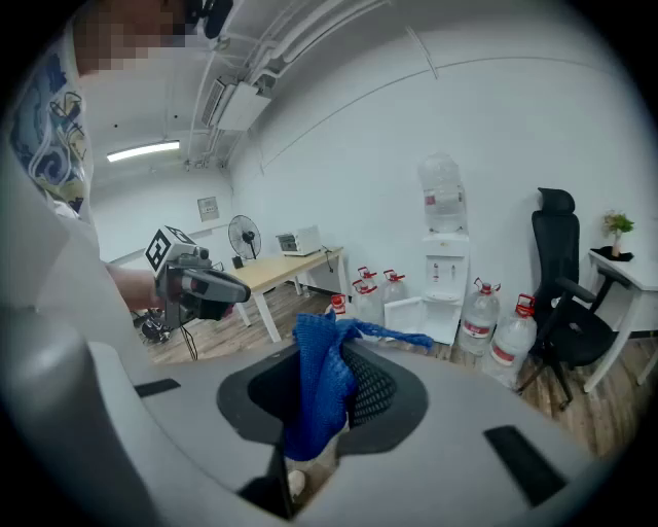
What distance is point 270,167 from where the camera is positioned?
7.390ft

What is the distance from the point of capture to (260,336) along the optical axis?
1646 millimetres

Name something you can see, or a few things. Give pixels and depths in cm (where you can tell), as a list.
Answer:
- dispenser [444, 268]: 90.0 cm
- cloth [319, 391]

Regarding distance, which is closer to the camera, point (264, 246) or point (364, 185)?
point (364, 185)

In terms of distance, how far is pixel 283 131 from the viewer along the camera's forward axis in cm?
182.4

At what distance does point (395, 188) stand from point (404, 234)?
407 mm

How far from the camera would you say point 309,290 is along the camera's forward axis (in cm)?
257.7

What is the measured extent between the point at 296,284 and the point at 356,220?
1.428 meters

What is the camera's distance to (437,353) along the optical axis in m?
0.987

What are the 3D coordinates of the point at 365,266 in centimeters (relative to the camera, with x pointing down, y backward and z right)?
(6.3, -167.3, 38.7)

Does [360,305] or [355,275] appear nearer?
[360,305]

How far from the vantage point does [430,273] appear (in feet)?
3.210

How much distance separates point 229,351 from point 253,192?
2.850 m

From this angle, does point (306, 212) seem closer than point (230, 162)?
Yes

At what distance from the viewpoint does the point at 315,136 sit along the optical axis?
60.89 inches

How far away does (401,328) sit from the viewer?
1176mm

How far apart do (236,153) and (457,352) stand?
502.0 centimetres

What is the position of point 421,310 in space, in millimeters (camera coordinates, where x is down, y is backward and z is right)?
(403, -1115, 731)
